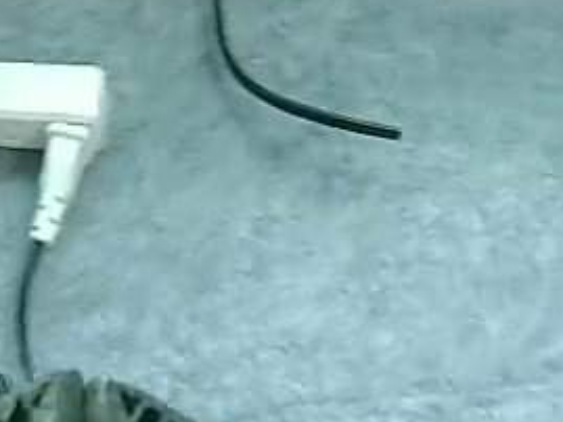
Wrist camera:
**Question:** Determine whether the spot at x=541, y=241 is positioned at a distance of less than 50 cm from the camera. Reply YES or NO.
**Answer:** YES

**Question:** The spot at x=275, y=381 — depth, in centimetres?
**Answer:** 30.0 cm

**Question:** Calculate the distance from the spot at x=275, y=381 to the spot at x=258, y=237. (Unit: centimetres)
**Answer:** 4.9 cm

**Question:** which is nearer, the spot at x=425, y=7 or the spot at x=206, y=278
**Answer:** the spot at x=206, y=278

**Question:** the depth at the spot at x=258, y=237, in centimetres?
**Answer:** 31.8 cm

